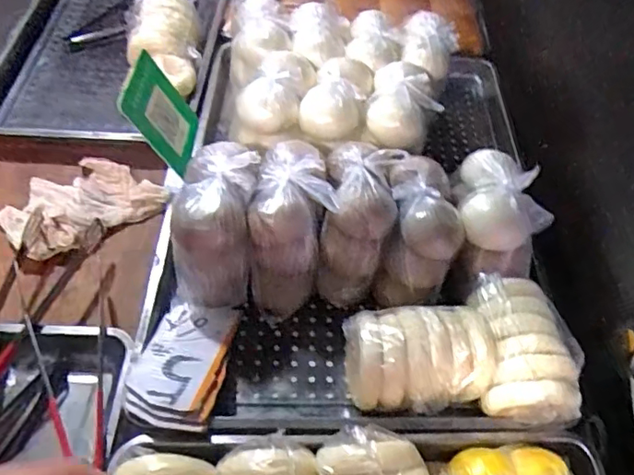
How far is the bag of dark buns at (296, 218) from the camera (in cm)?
78.2
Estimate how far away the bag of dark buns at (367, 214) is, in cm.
81.8
